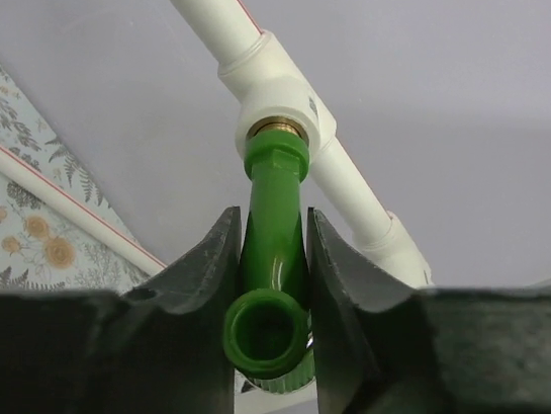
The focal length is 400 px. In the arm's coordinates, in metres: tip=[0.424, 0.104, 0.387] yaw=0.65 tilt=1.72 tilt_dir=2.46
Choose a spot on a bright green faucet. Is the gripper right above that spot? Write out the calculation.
Bright green faucet: pixel (273, 202)
Going straight down, the gripper lands at: (273, 219)
Error right in the picture ≈ -0.012 m
Error up in the picture ≈ -0.007 m (as if seen from straight overhead; perspective puts the point's pixel above the landing spot)
Picture right, in the arm's axes = (cos(yaw), sin(yaw)) = (cos(0.65), sin(0.65)) = (0.796, 0.605)
Picture up, in the arm's axes = (-sin(yaw), cos(yaw)) = (-0.605, 0.796)
Move = error right × picture right + error up × picture up = -0.012 × (0.796, 0.605) + (-0.007) × (-0.605, 0.796) = (-0.005, -0.013) m
Goal = tip + move = (0.424, 0.104) + (-0.005, -0.013) = (0.419, 0.091) m
Length of the move = √((-0.005)² + (-0.013)²) = 0.014 m
Lined up (within 0.02 m)? 0.014 < 0.02, so yes
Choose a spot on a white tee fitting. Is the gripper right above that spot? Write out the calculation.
White tee fitting: pixel (276, 95)
Going straight down, the gripper lands at: (273, 219)
Error right in the picture ≈ -0.022 m
Error up in the picture ≈ 0.050 m
Picture right, in the arm's axes = (cos(yaw), sin(yaw)) = (cos(0.65), sin(0.65)) = (0.796, 0.605)
Picture up, in the arm's axes = (-sin(yaw), cos(yaw)) = (-0.605, 0.796)
Move = error right × picture right + error up × picture up = -0.022 × (0.796, 0.605) + 0.050 × (-0.605, 0.796) = (-0.048, 0.026) m
Goal = tip + move = (0.424, 0.104) + (-0.048, 0.026) = (0.376, 0.130) m
Length of the move = √((-0.048)² + 0.026²) = 0.055 m
Lined up (within 0.02 m)? 0.055 ≥ 0.02, so no
